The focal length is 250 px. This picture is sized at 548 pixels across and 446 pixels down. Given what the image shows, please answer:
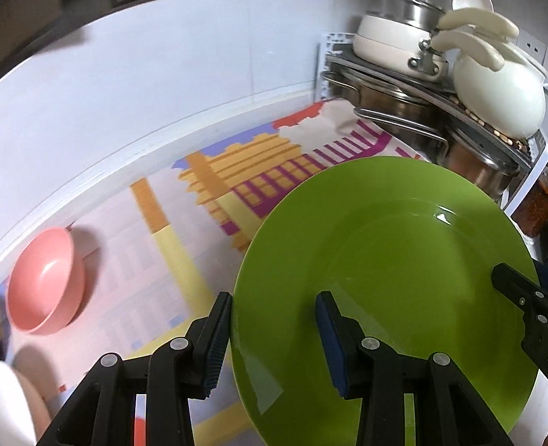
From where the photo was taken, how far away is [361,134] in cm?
36.5

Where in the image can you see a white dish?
(7,411)

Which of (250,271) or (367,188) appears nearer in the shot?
(250,271)

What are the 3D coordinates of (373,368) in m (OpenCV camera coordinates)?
(0.030, 0.044, 0.061)

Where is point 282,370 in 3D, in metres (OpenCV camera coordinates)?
(0.004, 0.065, 0.094)

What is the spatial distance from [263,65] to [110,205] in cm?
29.6

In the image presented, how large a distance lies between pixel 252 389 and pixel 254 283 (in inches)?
1.93

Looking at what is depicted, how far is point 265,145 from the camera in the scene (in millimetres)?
344

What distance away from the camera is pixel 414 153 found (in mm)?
321

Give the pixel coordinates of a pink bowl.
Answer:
(45, 279)

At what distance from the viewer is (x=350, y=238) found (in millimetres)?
140

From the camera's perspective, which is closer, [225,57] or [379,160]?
[379,160]

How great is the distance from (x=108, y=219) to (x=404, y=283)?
31.6 cm

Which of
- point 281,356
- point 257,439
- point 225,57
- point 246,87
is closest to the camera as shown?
point 281,356

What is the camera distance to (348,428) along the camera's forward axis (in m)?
0.080

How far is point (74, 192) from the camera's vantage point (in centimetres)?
23.9

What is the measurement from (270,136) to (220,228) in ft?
0.588

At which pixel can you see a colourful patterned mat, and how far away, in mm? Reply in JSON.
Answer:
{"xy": [150, 244], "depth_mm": 241}

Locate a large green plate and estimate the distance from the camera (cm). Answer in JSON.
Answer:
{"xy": [397, 264], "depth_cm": 13.5}

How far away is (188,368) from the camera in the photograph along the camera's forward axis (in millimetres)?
67

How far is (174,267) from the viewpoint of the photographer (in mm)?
225
